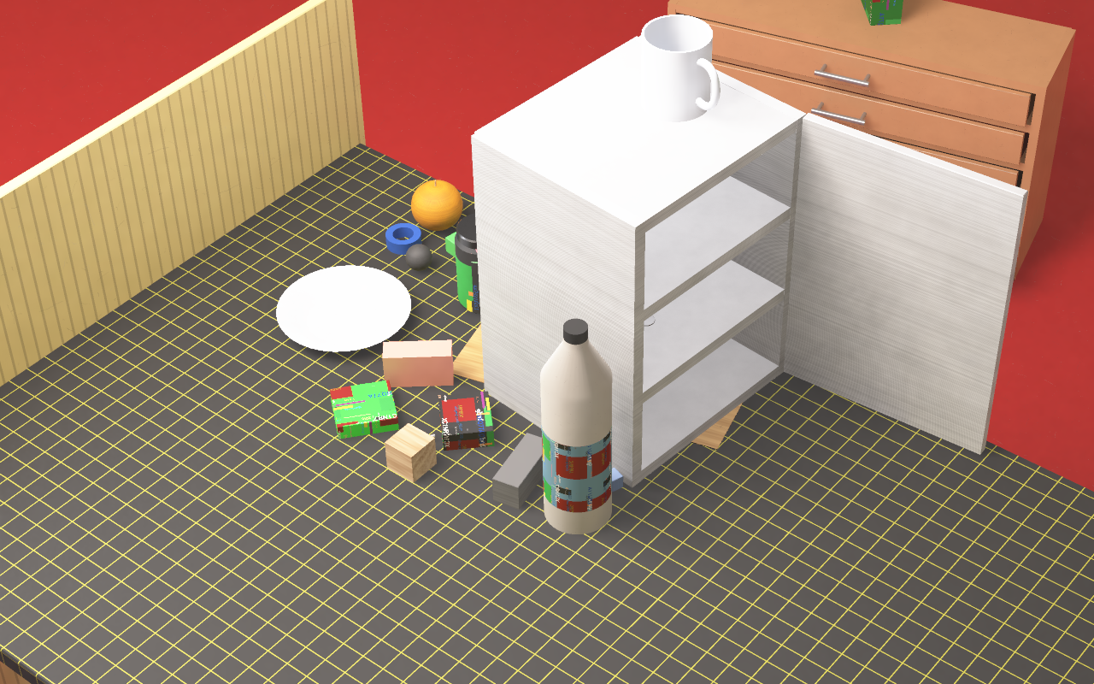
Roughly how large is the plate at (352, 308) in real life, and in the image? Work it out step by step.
True span ~ 19.2 cm
Edges: (277, 308), (410, 308)
Apparent span = 410 - 277 = 133 px
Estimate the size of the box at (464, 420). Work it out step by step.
True span ~ 6.7 cm
Edges: (441, 423), (491, 418)
Apparent span = sqrt((491 - 441)**2 + (423 - 418)**2) = 50 px
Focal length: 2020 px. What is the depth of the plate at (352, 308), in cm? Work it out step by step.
Distance from the camera = focal length * true span / apparent span = 2020 * 19.2 / 133 = 291.6 cm
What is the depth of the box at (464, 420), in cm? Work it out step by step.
Distance from the camera = focal length * true span / apparent span = 2020 * 6.7 / 50 = 270.7 cm
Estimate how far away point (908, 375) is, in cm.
267.8
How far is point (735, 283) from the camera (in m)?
2.723
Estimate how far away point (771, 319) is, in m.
2.762
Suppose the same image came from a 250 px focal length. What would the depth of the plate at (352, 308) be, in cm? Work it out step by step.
Distance from the camera = focal length * true span / apparent span = 250 * 19.2 / 133 = 36.1 cm
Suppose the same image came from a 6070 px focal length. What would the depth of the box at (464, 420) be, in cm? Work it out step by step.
Distance from the camera = focal length * true span / apparent span = 6070 * 6.7 / 50 = 813.4 cm
